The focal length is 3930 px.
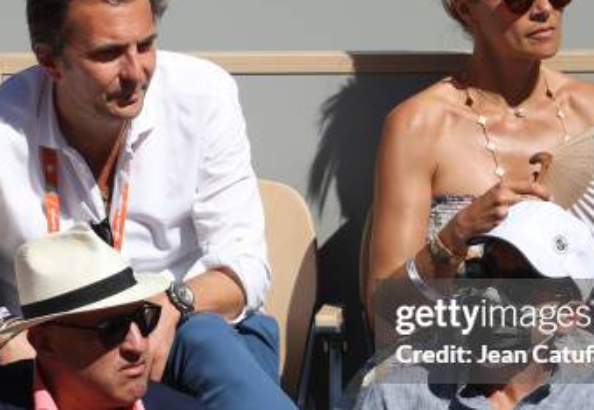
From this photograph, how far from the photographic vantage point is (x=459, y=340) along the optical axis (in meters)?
7.45

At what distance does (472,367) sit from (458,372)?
0.15ft

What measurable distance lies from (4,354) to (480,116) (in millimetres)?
2002

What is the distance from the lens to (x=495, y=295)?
751 cm

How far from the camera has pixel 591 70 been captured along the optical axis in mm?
10653

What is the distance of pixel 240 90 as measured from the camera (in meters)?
10.8

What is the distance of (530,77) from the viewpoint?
9.89m

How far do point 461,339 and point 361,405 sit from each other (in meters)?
0.25

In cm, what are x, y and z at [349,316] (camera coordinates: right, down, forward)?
(14, 30, 1074)

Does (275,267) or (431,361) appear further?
(275,267)

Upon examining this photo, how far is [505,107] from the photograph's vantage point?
32.3ft

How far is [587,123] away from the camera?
9.87 m

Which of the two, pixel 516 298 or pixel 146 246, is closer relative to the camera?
pixel 516 298

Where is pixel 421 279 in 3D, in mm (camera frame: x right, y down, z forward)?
(282, 169, 8915)

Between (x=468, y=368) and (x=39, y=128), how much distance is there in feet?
6.89

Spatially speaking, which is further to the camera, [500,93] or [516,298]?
[500,93]

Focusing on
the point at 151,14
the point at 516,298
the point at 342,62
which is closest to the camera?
the point at 516,298

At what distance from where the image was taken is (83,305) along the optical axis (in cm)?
702

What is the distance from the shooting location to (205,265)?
904 cm

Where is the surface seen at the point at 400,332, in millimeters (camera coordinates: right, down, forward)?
(226, 278, 8610)

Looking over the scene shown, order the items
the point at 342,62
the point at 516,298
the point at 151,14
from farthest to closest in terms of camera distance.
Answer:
1. the point at 342,62
2. the point at 151,14
3. the point at 516,298

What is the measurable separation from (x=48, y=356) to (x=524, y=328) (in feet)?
2.90

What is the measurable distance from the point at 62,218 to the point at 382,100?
1794 mm
